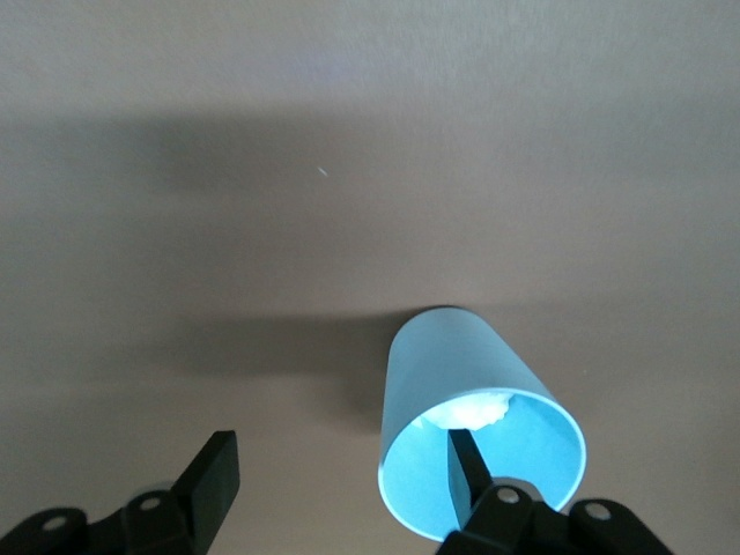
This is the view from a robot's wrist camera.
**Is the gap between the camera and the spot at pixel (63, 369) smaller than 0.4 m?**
Yes

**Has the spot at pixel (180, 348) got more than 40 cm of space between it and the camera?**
No

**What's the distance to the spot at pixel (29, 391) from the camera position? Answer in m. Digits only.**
0.241

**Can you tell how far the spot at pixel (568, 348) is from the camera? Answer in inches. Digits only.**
9.4

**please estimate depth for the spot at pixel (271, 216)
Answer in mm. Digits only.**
206

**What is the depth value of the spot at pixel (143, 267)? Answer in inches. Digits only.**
8.4

